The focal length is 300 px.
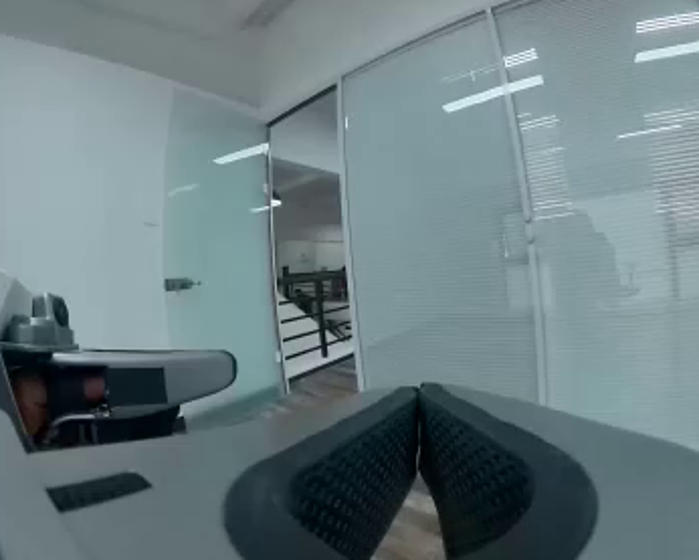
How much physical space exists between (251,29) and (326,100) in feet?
4.594

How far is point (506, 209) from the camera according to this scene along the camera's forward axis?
1.259m

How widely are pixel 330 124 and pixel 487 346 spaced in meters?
1.884

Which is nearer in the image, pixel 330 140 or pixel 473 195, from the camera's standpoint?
pixel 473 195

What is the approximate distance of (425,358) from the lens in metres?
1.652

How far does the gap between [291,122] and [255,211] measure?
0.809 metres

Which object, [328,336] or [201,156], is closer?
[201,156]

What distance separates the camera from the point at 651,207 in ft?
2.698

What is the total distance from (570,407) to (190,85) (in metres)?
3.325

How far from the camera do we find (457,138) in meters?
1.381

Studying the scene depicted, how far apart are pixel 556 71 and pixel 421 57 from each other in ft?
2.630

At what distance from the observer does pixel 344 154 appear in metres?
1.916

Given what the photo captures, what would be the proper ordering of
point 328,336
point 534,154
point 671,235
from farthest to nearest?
point 328,336 → point 534,154 → point 671,235

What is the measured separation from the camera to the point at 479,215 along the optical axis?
1351 mm

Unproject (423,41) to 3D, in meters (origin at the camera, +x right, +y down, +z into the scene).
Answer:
(0.373, -1.409, 1.445)

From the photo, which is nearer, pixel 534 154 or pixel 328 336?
pixel 534 154

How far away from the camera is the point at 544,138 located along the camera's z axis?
1.092m

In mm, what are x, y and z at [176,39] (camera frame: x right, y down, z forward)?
(-1567, -1901, 2035)

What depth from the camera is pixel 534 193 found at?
3.816 ft

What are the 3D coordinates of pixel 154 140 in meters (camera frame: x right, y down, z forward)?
(-1.452, -0.939, 1.984)

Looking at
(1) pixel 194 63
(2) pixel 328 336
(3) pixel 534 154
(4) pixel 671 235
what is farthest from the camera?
(2) pixel 328 336

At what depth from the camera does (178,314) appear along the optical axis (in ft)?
6.967

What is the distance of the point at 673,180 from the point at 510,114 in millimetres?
809
